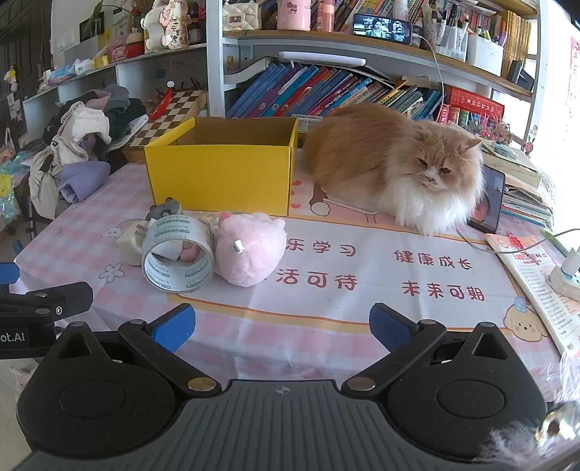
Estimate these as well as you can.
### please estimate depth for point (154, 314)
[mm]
About 272 millimeters.

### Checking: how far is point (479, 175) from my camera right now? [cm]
About 33.0 centimeters.

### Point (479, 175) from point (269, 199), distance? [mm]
About 339 millimeters.

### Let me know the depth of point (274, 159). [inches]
About 14.6 inches.

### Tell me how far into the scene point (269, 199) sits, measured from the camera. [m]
About 0.412 meters.

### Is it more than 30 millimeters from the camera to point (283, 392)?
Yes.

